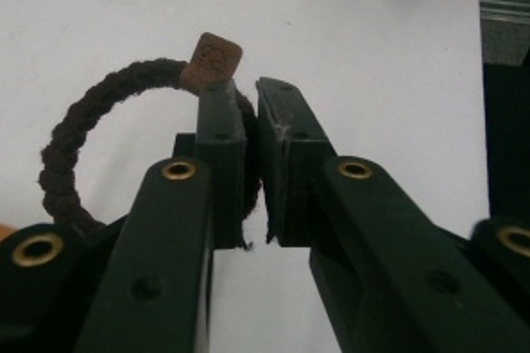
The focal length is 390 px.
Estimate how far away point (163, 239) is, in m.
0.061
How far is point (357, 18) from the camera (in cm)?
23.1
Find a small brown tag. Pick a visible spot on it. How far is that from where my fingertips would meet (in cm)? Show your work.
Where the fingertips would meet: at (243, 121), depth ~ 10.8 cm
Small brown tag: at (210, 61), depth ~ 10.9 cm
Forward = object depth - fingertip depth = 10.9 - 10.8 = 0.1 cm
Right of the fingertips ~ -0.9 cm
Down from the fingertips ~ -1.7 cm
Straight-line distance = sqrt(forward**2 + right**2 + down**2) = sqrt(0.1**2 + (-0.9)**2 + (-1.7)**2) = 1.9 cm
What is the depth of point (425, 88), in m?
0.200
